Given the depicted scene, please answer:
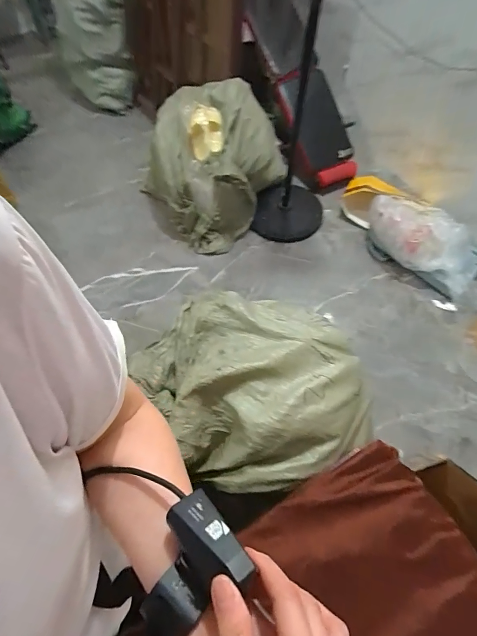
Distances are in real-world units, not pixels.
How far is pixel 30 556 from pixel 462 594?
1.668ft

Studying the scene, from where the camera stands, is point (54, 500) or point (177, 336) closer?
point (54, 500)

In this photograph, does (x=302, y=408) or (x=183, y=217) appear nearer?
(x=302, y=408)

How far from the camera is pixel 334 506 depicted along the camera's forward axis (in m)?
0.474

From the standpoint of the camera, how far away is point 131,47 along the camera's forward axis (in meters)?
2.130

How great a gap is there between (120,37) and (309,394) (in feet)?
8.330

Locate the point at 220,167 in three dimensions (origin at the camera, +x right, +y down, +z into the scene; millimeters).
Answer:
(-83, -700, 1577)

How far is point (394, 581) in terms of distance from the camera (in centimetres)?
43.3

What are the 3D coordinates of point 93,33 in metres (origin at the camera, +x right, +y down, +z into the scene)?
(-0.917, -1.804, 2.146)

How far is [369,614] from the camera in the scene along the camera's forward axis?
1.352 ft

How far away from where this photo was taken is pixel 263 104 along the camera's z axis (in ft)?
6.134

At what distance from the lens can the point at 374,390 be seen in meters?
1.382

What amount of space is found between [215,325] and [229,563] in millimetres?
740

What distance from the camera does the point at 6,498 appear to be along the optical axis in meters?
0.157

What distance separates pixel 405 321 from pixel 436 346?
227mm

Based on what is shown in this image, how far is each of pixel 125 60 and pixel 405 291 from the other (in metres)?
2.236

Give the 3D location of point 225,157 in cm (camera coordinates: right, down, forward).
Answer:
(-5.9, -74.4, 157.6)

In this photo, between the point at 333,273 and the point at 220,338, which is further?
the point at 333,273

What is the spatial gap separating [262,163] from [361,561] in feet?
4.780

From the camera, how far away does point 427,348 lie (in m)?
1.571

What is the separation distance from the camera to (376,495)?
1.572ft

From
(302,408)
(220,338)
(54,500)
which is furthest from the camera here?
(220,338)

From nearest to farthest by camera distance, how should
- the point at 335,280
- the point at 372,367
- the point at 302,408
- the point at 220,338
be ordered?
the point at 302,408 → the point at 220,338 → the point at 372,367 → the point at 335,280
